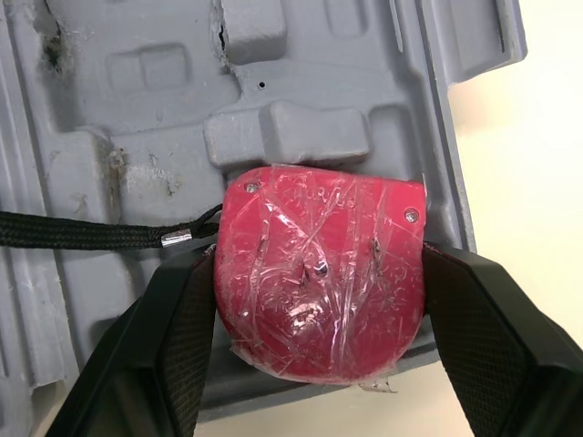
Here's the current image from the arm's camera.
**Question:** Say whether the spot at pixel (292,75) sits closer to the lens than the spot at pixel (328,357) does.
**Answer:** No.

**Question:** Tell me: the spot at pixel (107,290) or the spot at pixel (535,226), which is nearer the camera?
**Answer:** The spot at pixel (107,290).

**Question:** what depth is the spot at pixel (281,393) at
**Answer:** 9.5 cm.

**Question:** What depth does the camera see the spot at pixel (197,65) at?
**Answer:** 11.3 cm.

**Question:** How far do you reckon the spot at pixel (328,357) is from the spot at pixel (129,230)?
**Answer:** 6.3 cm.

